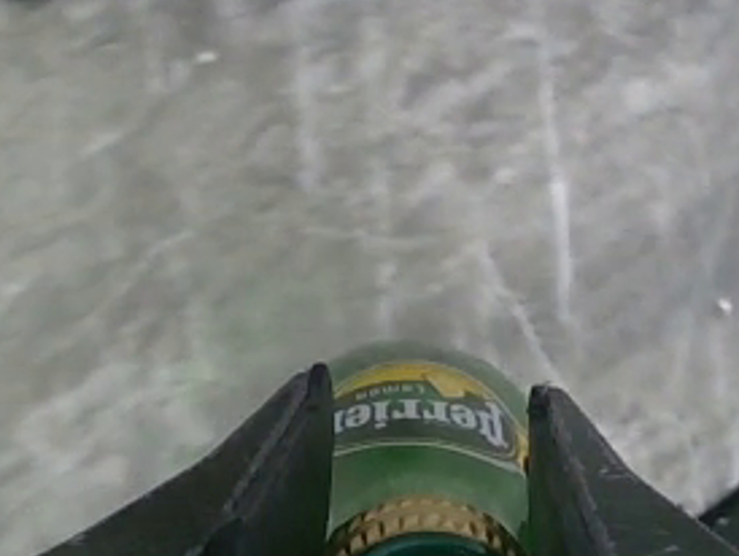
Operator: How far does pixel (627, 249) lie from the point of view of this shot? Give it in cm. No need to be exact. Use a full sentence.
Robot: The camera sees pixel (627, 249) at a depth of 44 cm.
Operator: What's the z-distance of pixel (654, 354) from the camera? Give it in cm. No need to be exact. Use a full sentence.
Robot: Pixel (654, 354) has a depth from the camera of 44 cm.
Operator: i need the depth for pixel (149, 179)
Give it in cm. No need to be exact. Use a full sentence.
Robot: Measured from the camera, pixel (149, 179) is 38 cm away.
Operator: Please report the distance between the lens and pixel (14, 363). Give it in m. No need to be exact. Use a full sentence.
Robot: The camera is separated from pixel (14, 363) by 0.36 m.
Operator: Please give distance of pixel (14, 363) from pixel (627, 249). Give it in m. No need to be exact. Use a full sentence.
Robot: From pixel (14, 363) to pixel (627, 249) it is 0.24 m.
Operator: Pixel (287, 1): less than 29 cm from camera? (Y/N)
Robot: N
